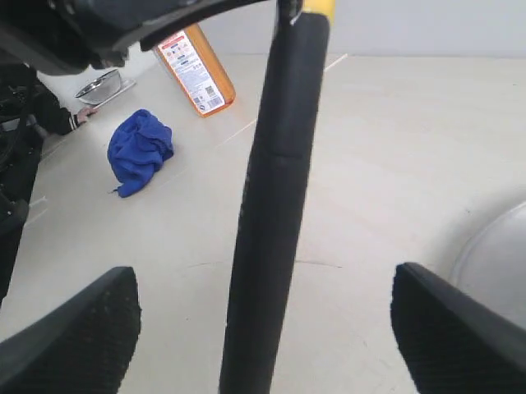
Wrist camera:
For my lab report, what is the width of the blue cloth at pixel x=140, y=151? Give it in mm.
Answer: Around 141 millimetres, I'd say.
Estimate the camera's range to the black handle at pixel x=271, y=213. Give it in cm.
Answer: 11 centimetres from the camera.
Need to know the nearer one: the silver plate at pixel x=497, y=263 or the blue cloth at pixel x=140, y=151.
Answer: The silver plate is closest.
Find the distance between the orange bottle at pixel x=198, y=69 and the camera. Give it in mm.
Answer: It's about 827 millimetres away.
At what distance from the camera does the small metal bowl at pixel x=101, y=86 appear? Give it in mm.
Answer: Its depth is about 1799 millimetres.
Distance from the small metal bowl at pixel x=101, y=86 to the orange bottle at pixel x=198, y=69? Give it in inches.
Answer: They're about 45 inches apart.
